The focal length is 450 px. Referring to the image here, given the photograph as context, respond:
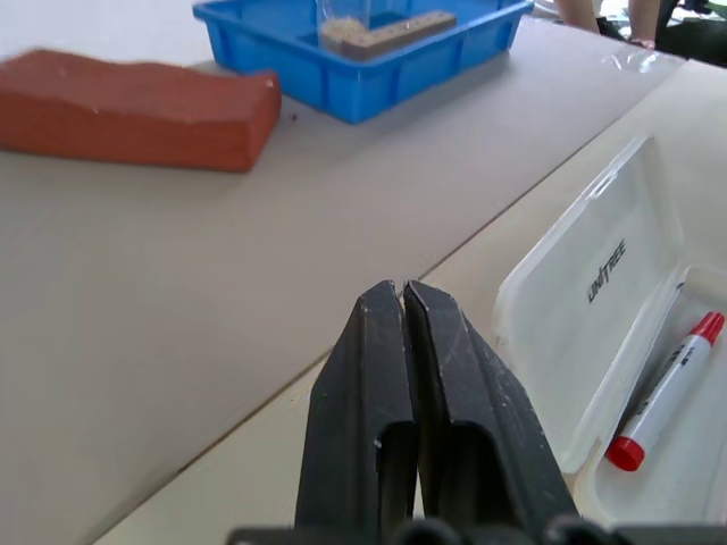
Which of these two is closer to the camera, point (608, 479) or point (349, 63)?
point (608, 479)

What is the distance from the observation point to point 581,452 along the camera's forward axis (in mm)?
193

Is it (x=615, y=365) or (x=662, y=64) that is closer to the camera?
(x=615, y=365)

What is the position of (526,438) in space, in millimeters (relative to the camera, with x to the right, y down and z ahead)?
(23, 23, 62)

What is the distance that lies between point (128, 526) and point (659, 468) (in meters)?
0.228

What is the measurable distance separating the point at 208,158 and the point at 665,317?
32.4cm

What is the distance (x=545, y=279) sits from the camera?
7.22 inches

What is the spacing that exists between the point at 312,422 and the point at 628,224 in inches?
9.56

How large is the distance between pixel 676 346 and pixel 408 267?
158mm

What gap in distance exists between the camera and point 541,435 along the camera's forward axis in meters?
0.063

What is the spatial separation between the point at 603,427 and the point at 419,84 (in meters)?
0.383

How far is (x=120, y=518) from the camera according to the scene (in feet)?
0.592

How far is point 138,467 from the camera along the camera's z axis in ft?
0.641

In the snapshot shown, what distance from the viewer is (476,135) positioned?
0.427 meters

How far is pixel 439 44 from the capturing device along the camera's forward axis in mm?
444

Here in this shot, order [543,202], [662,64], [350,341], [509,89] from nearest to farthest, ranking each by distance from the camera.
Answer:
[350,341] → [543,202] → [509,89] → [662,64]

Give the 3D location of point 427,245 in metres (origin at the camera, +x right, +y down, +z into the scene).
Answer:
(0.044, -0.019, 0.306)

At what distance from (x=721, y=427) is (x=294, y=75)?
0.420 meters

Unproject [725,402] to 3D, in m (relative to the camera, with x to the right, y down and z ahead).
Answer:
(0.184, 0.066, 0.225)

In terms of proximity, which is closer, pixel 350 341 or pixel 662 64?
pixel 350 341

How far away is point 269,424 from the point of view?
0.213 m

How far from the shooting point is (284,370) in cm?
23.4

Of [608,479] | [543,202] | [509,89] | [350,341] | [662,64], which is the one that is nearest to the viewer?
[350,341]
